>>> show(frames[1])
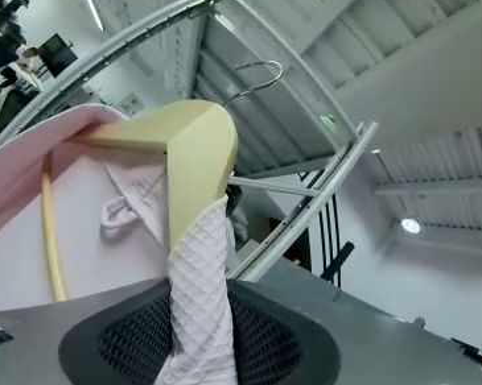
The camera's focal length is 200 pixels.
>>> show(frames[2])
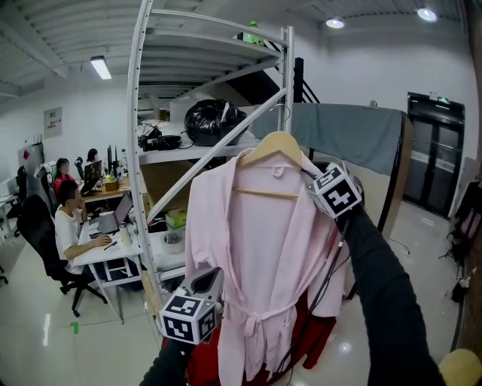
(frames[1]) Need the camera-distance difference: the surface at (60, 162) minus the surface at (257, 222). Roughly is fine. -485 centimeters
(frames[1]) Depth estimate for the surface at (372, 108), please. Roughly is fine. 121 centimeters
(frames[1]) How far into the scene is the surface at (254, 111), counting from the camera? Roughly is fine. 80 centimeters
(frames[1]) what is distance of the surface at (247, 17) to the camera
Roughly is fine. 47 centimeters
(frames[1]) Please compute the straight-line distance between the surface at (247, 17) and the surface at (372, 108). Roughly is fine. 114 centimeters
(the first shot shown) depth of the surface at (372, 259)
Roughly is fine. 557 centimeters
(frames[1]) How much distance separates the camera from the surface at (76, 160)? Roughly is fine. 13 centimeters
